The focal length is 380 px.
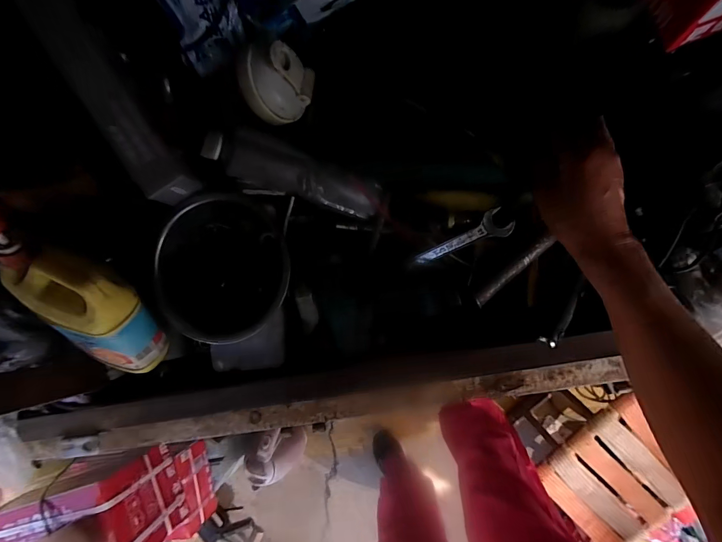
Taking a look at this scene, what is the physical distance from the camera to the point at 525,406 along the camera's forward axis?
3.658ft

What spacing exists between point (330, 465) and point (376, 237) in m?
0.960

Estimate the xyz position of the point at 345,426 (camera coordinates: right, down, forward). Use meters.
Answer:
(-0.048, 0.490, 1.188)

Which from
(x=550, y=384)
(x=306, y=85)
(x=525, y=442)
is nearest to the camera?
(x=306, y=85)

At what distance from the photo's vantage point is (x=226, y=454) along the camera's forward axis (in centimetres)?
105.5

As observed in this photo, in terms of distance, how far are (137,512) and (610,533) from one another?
1.025 meters

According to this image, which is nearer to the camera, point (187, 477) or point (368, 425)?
point (187, 477)

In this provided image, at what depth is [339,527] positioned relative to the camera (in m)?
1.207

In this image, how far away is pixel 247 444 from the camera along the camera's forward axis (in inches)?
42.33

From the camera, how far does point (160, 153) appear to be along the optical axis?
417 mm

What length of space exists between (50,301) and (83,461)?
2.751 ft

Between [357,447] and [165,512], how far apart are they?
21.82 inches

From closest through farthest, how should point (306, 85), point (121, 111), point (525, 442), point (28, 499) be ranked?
point (121, 111) < point (306, 85) < point (28, 499) < point (525, 442)

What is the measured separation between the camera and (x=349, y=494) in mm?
1200

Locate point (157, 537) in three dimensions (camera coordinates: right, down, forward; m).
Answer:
(-0.424, 0.553, 0.784)

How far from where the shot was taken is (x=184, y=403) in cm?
58.5

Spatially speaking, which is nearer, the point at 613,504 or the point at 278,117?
the point at 278,117

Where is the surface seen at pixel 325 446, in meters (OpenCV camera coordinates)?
(-0.113, 0.559, 1.203)

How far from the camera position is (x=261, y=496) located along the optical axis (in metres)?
1.240

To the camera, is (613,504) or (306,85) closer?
(306,85)

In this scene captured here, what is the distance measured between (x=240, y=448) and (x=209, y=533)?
330 millimetres

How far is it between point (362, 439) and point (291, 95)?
3.419 feet

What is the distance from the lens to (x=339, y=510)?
120.8 centimetres
